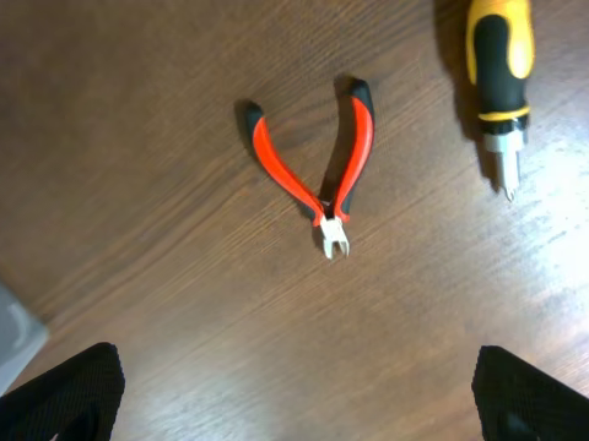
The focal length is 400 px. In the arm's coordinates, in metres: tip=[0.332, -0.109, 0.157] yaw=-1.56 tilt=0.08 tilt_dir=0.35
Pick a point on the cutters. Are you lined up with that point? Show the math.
Cutters: at (328, 207)
Going straight down, the gripper lands at: (305, 185)
Error right in the picture ≈ 0.014 m
Error up in the picture ≈ -0.015 m
Picture right, in the arm's axes = (cos(yaw), sin(yaw)) = (cos(-1.56), sin(-1.56)) = (0.011, -1.000)
Picture up, in the arm's axes = (-sin(yaw), cos(yaw)) = (1.000, 0.011)
Move = error right × picture right + error up × picture up = 0.014 × (0.011, -1.000) + (-0.015) × (1.000, 0.011) = (-0.015, -0.014) m
Goal = tip + move = (0.332, -0.109) + (-0.015, -0.014) = (0.317, -0.123) m
Distance to move = √((-0.015)² + (-0.014)²) = 0.021 m
Lined up (within 0.02 m)? 0.021 ≥ 0.02, so no
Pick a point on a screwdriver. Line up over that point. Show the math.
Screwdriver: at (500, 61)
Going straight down, the gripper lands at: (305, 185)
Error right in the picture ≈ 0.097 m
Error up in the picture ≈ 0.071 m
Picture right, in the arm's axes = (cos(yaw), sin(yaw)) = (cos(-1.56), sin(-1.56)) = (0.011, -1.000)
Picture up, in the arm's axes = (-sin(yaw), cos(yaw)) = (1.000, 0.011)
Move = error right × picture right + error up × picture up = 0.097 × (0.011, -1.000) + 0.071 × (1.000, 0.011) = (0.072, -0.096) m
Goal = tip + move = (0.332, -0.109) + (0.072, -0.096) = (0.404, -0.205) m
Distance to move = √(0.072² + (-0.096)²) = 0.120 m
Lined up before the move (within 0.02 m)? 0.120 ≥ 0.02, so no
